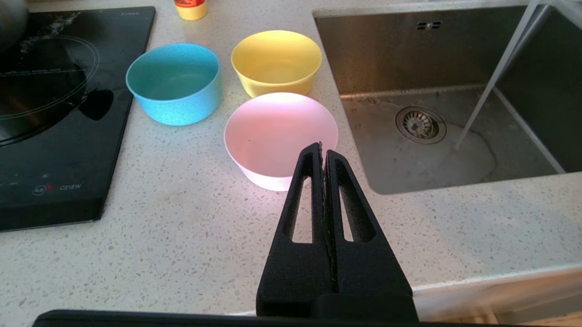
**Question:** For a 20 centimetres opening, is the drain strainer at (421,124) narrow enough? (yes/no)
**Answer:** yes

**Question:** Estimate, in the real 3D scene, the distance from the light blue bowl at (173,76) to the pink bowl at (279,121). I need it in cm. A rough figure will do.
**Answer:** 18 centimetres

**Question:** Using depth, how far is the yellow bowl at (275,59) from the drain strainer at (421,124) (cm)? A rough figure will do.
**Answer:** 43 centimetres

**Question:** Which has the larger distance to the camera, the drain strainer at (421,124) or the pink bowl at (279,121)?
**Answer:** the drain strainer

